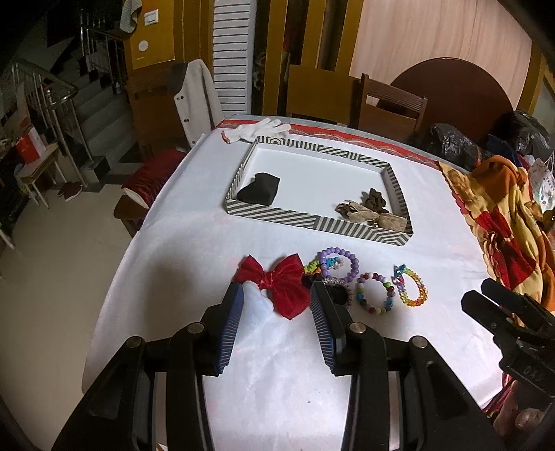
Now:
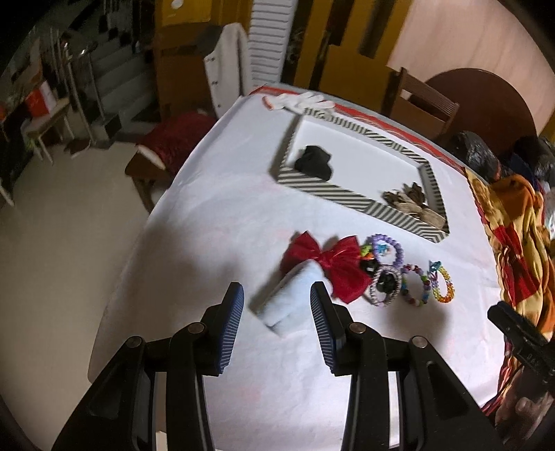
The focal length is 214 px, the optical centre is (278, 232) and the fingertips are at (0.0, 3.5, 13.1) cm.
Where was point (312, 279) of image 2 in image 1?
[252, 299]
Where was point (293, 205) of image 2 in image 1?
[242, 233]
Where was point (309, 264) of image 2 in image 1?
[247, 286]
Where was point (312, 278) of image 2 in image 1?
[252, 298]
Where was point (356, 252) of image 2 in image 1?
[299, 269]
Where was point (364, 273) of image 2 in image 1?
[305, 289]
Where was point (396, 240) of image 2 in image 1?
[350, 251]
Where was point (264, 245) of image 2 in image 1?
[215, 273]
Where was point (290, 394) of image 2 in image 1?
[245, 405]
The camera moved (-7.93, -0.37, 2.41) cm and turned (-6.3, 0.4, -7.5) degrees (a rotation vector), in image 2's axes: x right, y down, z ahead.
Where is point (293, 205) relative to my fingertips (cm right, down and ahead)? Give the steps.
Match in image 1: (242, 233)
Lens distortion: small
Corrected for the turn = (242, 233) rotated by (6.3, -0.4, 7.5) degrees = (242, 205)
Shift in x = 242 − 293 = -51 px
Pixels from centre = 242 − 278 = -36 px
Depth = (focal length × move right − pixels from centre × move ahead) ÷ shift = (214 × (-7.93) − (-36) × 2.41) ÷ (-51) = (-1697.02 − (-86.76)) ÷ (-51) = -1610.26 ÷ (-51) = 31.6 cm
Right of the camera = (x − centre x) × depth ÷ focal length = (293 − 278) × 31.6 ÷ 214 = 2.2 cm
Down from the camera = (y − centre y) × depth ÷ focal length = (205 − 232) × 31.6 ÷ 214 = -4.0 cm
From the fingertips = (right, down, depth) − fingertips = (2.2, -4.0, 31.6) − (0.0, 3.5, 13.1) = (2.2, -7.5, 18.5) cm
Between the fingers? no
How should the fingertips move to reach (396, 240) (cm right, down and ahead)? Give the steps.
Match in image 1: (350, 251)
Lens distortion: too large to triangulate
Estimated depth ≈ 30.5 cm
Right of the camera ≈ 18.9 cm
Down from the camera ≈ 1.2 cm
From the fingertips = (right, down, depth) − fingertips = (18.9, 1.2, 30.5) − (0.0, 3.5, 13.1) = (18.9, -2.3, 17.4) cm
Between the fingers? no
